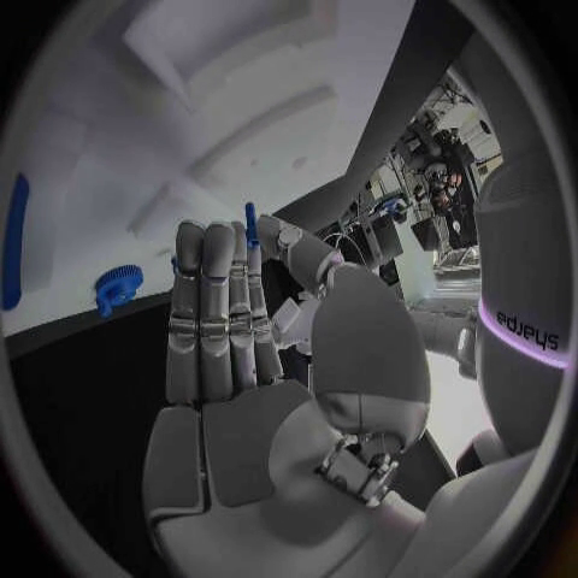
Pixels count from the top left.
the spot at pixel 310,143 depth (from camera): 124 mm
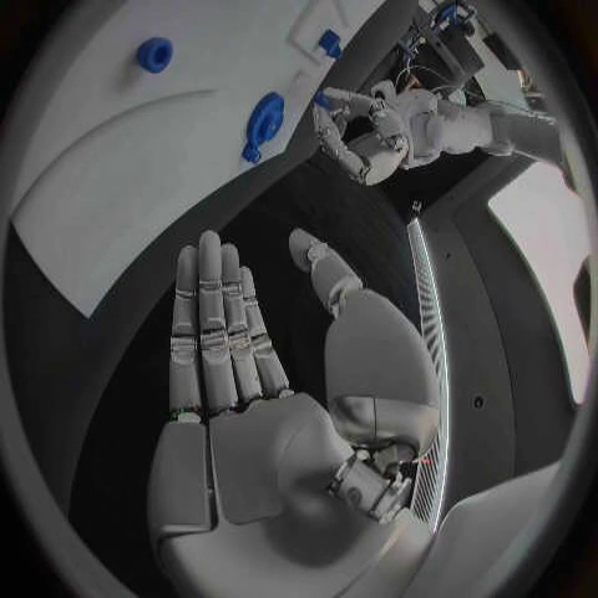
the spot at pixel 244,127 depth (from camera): 149 mm
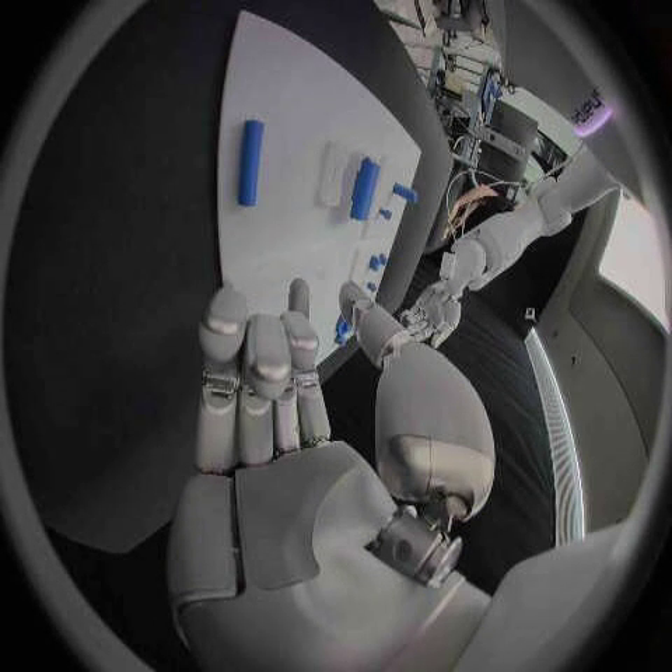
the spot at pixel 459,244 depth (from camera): 368 mm
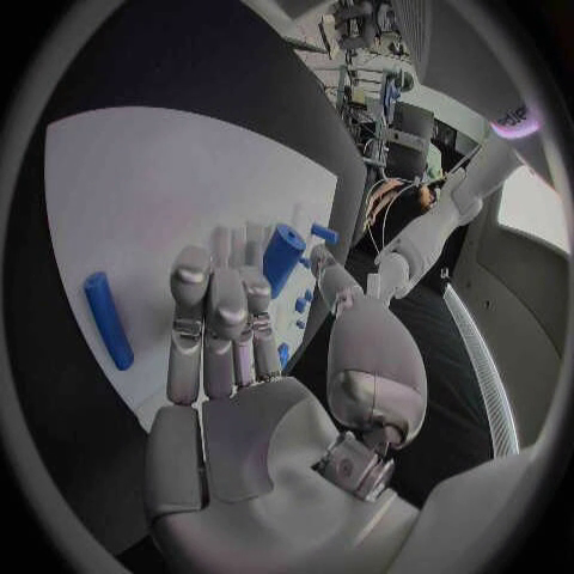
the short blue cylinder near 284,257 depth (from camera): 155 mm
